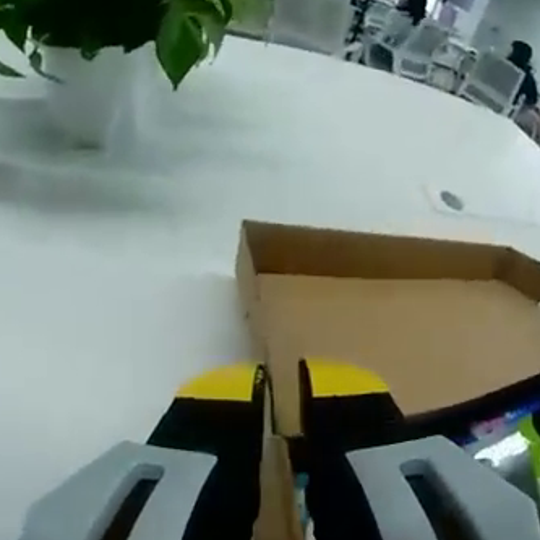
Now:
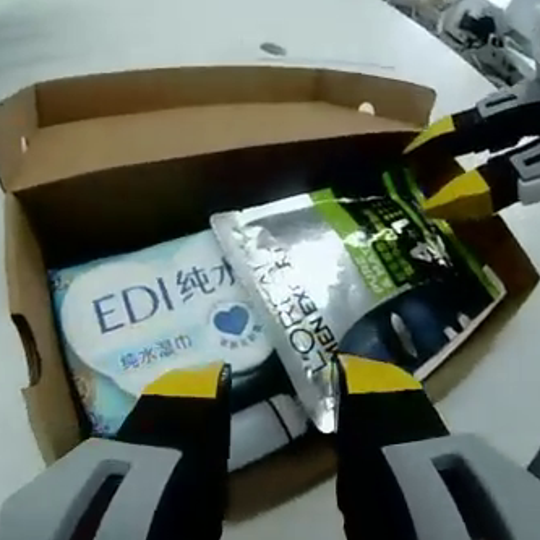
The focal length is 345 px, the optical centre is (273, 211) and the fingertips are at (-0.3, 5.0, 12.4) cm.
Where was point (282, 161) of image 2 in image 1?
[503, 390]
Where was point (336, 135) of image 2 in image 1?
out of view
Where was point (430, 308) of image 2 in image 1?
out of view
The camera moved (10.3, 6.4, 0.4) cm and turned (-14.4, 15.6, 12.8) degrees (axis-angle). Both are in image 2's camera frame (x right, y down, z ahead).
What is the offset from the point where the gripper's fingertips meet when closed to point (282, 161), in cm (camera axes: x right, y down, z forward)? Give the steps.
Same point in image 1: (503, 390)
Lens distortion: too large to triangulate
Depth ≈ 20.4 cm
Right of the camera = (x - centre x) * depth / focal length = (282 - 273) * 20.4 / 345 = 0.5 cm
Down from the camera = (y - centre y) * depth / focal length = (161 - 211) * 20.4 / 345 = -3.0 cm
Offset = (right, down, depth) - fingertips = (0.5, -3.0, 20.4) - (-0.3, 5.0, 12.4) = (0.8, -8.0, 8.0) cm
Between the fingers? no
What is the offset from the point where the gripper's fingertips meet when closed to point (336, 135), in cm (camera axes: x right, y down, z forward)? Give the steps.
Same point in image 1: out of view, so can't triangulate
Depth ≈ 21.4 cm
Right of the camera ≈ 4.0 cm
Down from the camera ≈ -4.9 cm
Offset = (right, down, depth) - fingertips = (4.0, -4.9, 21.4) - (-0.3, 5.0, 12.4) = (4.3, -9.9, 9.0) cm
Between the fingers? no
